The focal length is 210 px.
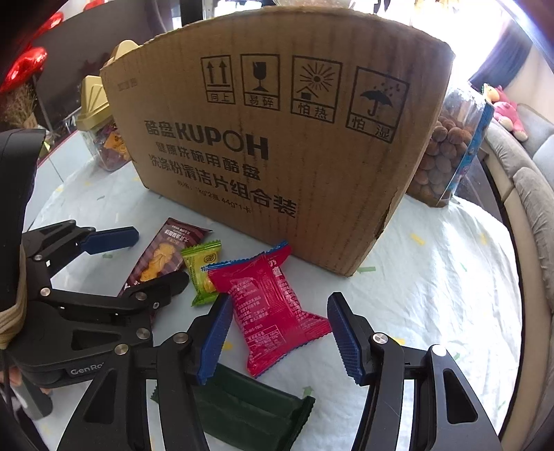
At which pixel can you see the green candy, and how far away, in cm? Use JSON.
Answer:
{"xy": [197, 271], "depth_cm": 13.7}

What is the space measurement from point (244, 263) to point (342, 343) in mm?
74

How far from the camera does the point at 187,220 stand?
0.180m

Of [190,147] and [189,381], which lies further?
[190,147]

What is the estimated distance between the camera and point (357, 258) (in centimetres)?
12.3

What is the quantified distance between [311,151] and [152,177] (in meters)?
0.165

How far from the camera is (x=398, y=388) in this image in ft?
0.157

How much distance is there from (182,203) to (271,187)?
0.374ft

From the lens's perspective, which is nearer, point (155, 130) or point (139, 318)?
point (139, 318)

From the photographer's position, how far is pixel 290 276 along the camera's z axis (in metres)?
0.151

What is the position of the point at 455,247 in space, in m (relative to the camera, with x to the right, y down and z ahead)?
(0.179, 0.009, 0.164)

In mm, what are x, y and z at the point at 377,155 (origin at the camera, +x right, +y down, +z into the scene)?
(35, -30, 68)

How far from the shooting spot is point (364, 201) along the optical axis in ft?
0.285

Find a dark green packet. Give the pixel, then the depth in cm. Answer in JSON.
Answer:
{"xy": [249, 409], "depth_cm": 9.0}

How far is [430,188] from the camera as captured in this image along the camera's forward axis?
184 millimetres

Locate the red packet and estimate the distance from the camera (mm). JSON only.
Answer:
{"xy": [270, 305], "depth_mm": 110}

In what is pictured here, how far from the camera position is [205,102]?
81mm

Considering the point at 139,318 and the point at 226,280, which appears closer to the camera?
the point at 139,318

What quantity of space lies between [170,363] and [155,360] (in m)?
0.011

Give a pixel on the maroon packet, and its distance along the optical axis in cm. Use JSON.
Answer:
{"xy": [163, 253], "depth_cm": 15.1}

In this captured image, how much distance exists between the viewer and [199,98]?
0.265 feet
